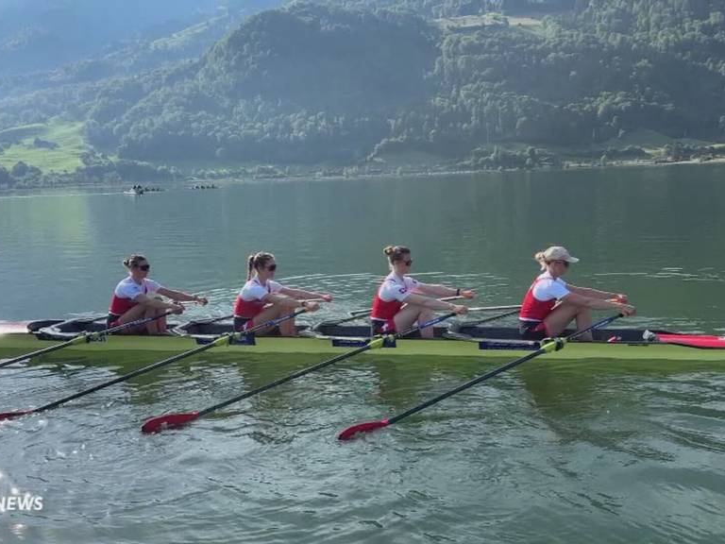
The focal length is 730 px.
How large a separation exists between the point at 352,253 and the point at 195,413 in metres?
24.6

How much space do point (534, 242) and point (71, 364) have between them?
26.2 m

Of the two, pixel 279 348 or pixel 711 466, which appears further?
pixel 279 348

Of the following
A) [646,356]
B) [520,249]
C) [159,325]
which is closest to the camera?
[646,356]

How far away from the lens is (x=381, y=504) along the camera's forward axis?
908 centimetres

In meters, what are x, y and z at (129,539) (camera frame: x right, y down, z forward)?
(-2.76, 3.17, 8.62)

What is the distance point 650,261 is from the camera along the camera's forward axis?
94.5 ft

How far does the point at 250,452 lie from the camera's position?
1072cm

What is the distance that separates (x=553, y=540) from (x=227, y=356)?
9.23 m

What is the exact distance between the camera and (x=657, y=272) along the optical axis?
2605cm

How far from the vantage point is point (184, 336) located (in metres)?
15.7

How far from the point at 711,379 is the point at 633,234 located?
2640 cm

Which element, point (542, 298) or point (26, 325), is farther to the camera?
point (26, 325)

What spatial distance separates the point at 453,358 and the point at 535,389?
6.60ft

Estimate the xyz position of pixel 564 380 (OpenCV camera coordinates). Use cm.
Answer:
(371, 198, 1330)

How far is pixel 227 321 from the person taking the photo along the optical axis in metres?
17.3

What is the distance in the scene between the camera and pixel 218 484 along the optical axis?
9.78 metres

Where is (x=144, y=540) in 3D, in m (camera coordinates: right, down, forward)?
(-2.57, 3.17, 8.58)

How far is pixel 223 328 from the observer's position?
16497 millimetres

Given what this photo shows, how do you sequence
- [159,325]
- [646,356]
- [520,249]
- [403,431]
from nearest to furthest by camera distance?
[403,431] → [646,356] → [159,325] → [520,249]

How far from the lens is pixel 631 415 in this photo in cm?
1142

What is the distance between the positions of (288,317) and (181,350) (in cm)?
251

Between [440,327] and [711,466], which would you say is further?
[440,327]
